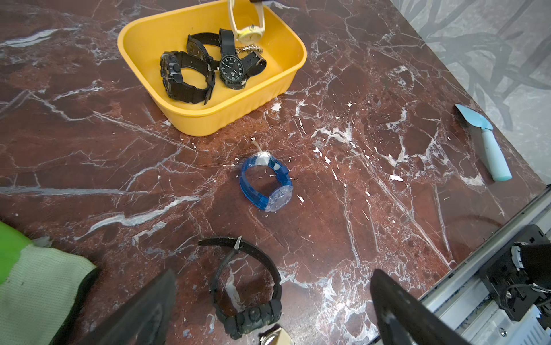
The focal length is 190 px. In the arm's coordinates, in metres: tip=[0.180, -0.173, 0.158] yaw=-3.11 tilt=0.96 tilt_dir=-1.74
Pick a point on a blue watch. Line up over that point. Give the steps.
Blue watch: at (272, 203)
Spot straight below the gripper: (240, 277)
Offset right in the picture ≈ 0.029 m
Offset up in the picture ≈ 0.074 m
Picture right, in the arm's axes = (cos(yaw), sin(yaw)) = (cos(-3.11), sin(-3.11)) = (-1.000, -0.032)
Picture up, in the arm's axes = (-sin(yaw), cos(yaw)) = (0.032, -1.000)
Move = offset right × picture right + offset up × picture up = 0.029 × (-1.000, -0.032) + 0.074 × (0.032, -1.000) = (-0.027, -0.075) m
Goal = tip + move = (0.180, -0.173) + (-0.027, -0.075) = (0.153, -0.248) m
Length of the move = √((-0.027)² + (-0.075)²) = 0.080 m
Lined up already (within 0.02 m)? 0.080 ≥ 0.02, so no
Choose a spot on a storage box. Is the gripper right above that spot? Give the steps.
Storage box: at (153, 35)
Spot straight below the gripper: (240, 277)
Offset right in the picture ≈ -0.148 m
Offset up in the picture ≈ 0.284 m
Picture right, in the arm's axes = (cos(yaw), sin(yaw)) = (cos(-3.11), sin(-3.11)) = (-1.000, -0.032)
Picture up, in the arm's axes = (-sin(yaw), cos(yaw)) = (0.032, -1.000)
Move = offset right × picture right + offset up × picture up = -0.148 × (-1.000, -0.032) + 0.284 × (0.032, -1.000) = (0.157, -0.279) m
Goal = tip + move = (0.180, -0.173) + (0.157, -0.279) = (0.337, -0.452) m
Length of the move = √(0.157² + (-0.279)²) = 0.320 m
Lined up (within 0.02 m)? 0.320 ≥ 0.02, so no
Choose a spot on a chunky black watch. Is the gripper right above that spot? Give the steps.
Chunky black watch: at (175, 60)
Spot straight below the gripper: (240, 277)
Offset right in the picture ≈ -0.110 m
Offset up in the picture ≈ 0.239 m
Picture right, in the arm's axes = (cos(yaw), sin(yaw)) = (cos(-3.11), sin(-3.11)) = (-1.000, -0.032)
Picture up, in the arm's axes = (-sin(yaw), cos(yaw)) = (0.032, -1.000)
Move = offset right × picture right + offset up × picture up = -0.110 × (-1.000, -0.032) + 0.239 × (0.032, -1.000) = (0.118, -0.235) m
Goal = tip + move = (0.180, -0.173) + (0.118, -0.235) = (0.298, -0.408) m
Length of the move = √(0.118² + (-0.235)²) = 0.263 m
Lined up (within 0.02 m)? 0.263 ≥ 0.02, so no
